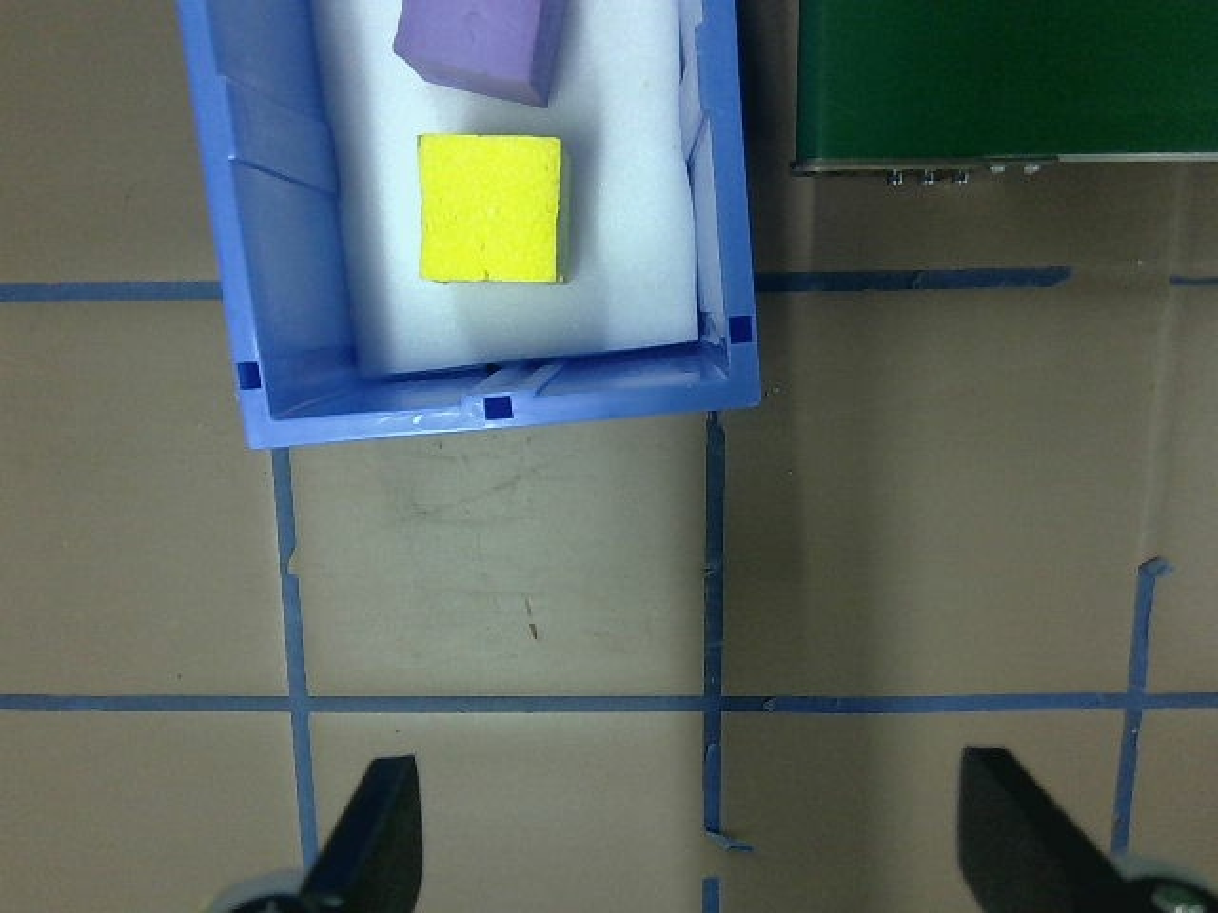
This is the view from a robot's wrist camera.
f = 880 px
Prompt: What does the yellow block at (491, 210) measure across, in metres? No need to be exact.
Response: About 0.06 metres, judging by the image.

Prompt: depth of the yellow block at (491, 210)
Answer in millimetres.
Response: The yellow block at (491, 210) sits about 394 millimetres away.

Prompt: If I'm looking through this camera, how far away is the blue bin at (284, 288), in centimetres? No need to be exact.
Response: About 38 centimetres.

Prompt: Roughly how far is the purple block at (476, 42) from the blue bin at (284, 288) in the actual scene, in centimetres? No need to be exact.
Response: Roughly 14 centimetres.

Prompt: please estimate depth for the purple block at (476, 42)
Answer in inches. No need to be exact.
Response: About 15 inches from the camera.

